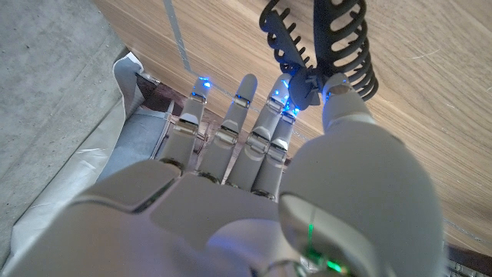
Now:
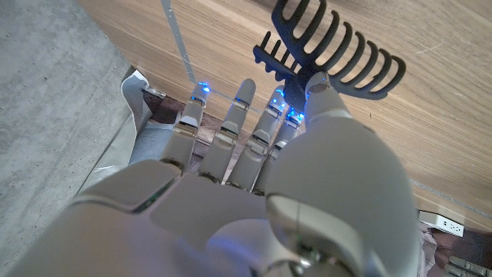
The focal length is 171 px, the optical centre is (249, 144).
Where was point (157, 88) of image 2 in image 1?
[152, 73]
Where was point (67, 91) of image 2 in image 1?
[52, 64]
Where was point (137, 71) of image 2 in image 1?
[131, 53]
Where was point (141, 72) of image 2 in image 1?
[136, 55]
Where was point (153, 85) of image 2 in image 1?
[147, 70]
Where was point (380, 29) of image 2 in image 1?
[378, 29]
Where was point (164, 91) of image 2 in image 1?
[158, 78]
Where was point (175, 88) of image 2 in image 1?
[170, 75]
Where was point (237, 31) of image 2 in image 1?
[233, 18]
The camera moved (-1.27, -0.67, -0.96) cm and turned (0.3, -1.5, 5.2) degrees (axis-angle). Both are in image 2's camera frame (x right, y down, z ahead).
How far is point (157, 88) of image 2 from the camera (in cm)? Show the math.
Same point in image 1: (152, 73)
Lens distortion: small, but non-square pixels can throw off triangulation
Depth ≈ 65.4 cm
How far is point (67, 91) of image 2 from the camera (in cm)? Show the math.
Same point in image 1: (52, 64)
Lens distortion: small, but non-square pixels can throw off triangulation
Depth ≈ 40.0 cm
